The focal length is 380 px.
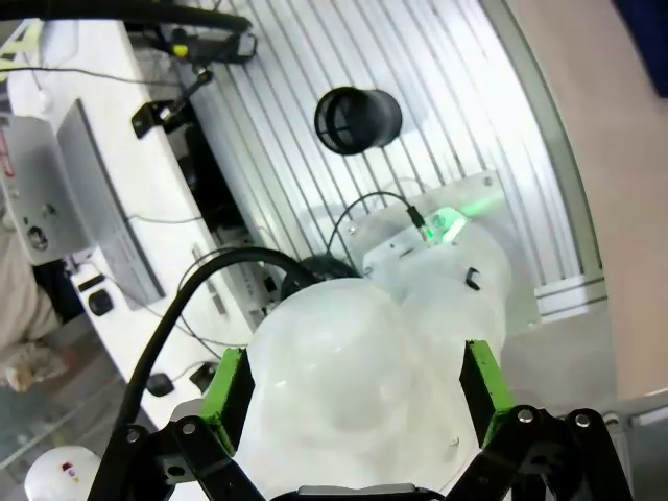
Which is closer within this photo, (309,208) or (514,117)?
(514,117)

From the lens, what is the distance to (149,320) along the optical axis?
0.73 m

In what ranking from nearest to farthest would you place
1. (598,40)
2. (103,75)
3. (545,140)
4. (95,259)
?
(598,40) → (545,140) → (103,75) → (95,259)

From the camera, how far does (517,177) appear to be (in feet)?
1.44

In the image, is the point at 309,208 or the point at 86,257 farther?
the point at 86,257

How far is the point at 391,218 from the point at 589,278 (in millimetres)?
294

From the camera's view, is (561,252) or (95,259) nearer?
(561,252)

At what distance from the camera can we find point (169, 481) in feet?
0.30

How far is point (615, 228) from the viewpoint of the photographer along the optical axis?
29.2 centimetres

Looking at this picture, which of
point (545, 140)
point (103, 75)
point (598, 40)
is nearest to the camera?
point (598, 40)

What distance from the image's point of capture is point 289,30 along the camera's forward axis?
0.51m

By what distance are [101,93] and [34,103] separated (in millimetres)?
392

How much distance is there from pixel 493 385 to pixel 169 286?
0.66m

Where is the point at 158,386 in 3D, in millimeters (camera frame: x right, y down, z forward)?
(-424, 311, 812)

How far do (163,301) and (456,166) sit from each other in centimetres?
57.2

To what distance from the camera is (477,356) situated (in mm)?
121

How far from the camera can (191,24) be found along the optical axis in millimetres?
342

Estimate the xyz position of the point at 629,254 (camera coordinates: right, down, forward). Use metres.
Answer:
(0.289, -0.003, 0.291)

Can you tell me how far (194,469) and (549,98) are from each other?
0.49 meters

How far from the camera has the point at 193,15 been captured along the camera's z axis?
1.095ft

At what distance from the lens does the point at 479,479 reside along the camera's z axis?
0.231 ft

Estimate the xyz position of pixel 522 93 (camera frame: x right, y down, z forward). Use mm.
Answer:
(234, -204, 401)

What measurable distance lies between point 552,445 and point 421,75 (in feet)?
1.56
